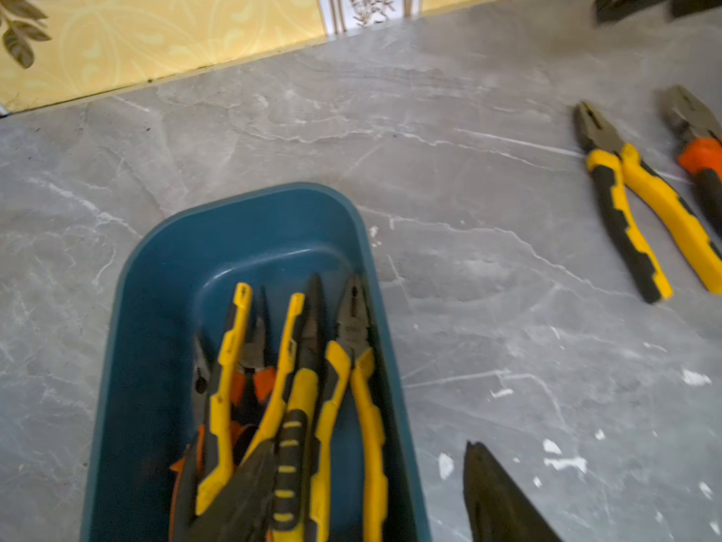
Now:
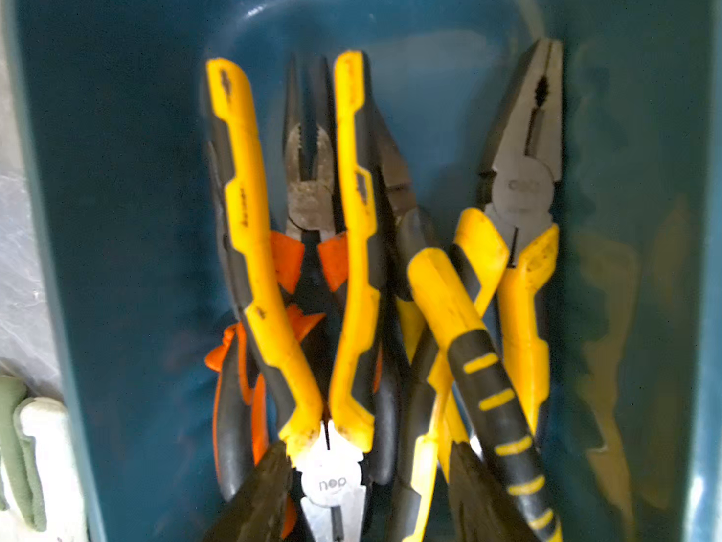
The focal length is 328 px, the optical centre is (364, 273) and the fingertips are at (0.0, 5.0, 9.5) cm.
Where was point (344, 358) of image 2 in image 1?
[265, 429]
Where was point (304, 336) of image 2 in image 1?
[237, 436]
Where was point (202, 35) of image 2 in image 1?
[194, 285]
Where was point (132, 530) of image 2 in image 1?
out of view
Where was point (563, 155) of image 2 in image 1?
[368, 316]
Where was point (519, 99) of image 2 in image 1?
[345, 294]
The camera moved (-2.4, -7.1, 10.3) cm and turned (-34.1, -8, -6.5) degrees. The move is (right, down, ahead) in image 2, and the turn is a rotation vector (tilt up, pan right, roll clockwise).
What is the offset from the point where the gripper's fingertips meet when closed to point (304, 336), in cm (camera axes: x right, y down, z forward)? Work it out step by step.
Match in image 1: (237, 436)
Lens distortion: small, but non-square pixels can throw off triangulation
Depth by eye: about 12.4 cm
Right of the camera: about -2.3 cm
Down from the camera: about 2.2 cm
Offset = (right, down, depth) - fingertips = (-2.3, 2.2, 12.4) - (0.0, 5.0, 9.5) = (-2.3, -2.8, 2.9) cm
Would closing now pinch that exact spot? no
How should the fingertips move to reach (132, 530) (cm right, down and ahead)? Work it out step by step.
Match in image 1: out of view, so can't triangulate
Depth by eye: about 11.4 cm
Right of the camera: about -8.1 cm
Down from the camera: about 8.4 cm
Offset = (right, down, depth) - fingertips = (-8.1, 8.4, 11.4) - (0.0, 5.0, 9.5) = (-8.1, 3.4, 1.9) cm
Would closing now pinch that exact spot? no
